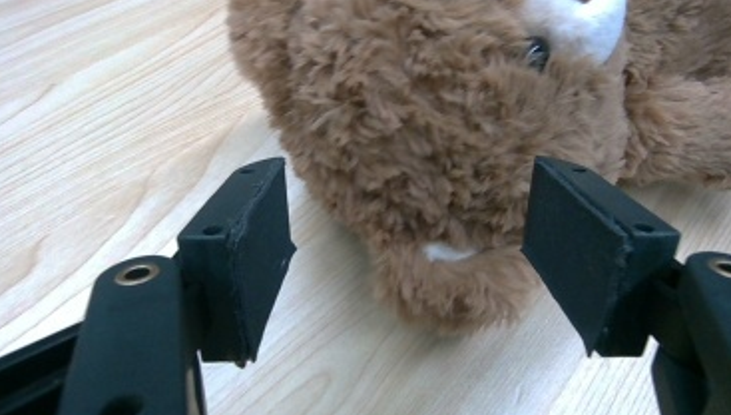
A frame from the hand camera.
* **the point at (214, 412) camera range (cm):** 15.7
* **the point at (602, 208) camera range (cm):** 8.2
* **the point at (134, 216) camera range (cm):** 20.4
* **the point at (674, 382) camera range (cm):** 6.8
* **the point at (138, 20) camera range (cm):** 29.1
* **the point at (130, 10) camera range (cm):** 29.7
